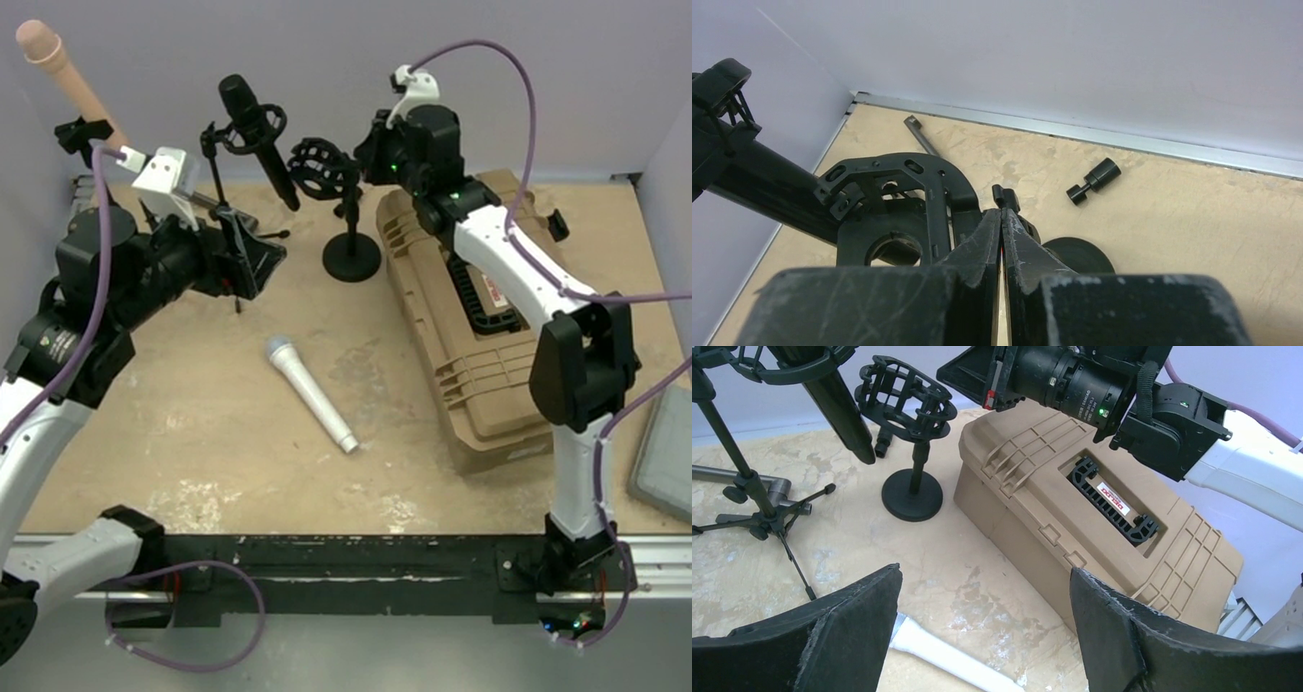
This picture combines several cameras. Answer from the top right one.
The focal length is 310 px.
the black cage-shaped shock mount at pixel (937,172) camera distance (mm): 170
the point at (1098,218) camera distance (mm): 396
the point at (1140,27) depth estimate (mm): 281
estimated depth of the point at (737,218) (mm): 571
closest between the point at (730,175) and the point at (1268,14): point at (730,175)
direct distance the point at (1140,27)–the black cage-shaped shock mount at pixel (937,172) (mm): 236
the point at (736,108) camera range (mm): 152
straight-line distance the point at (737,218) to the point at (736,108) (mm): 564
